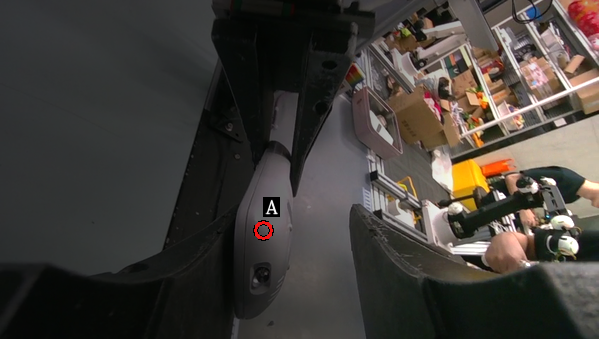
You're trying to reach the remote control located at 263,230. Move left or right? left
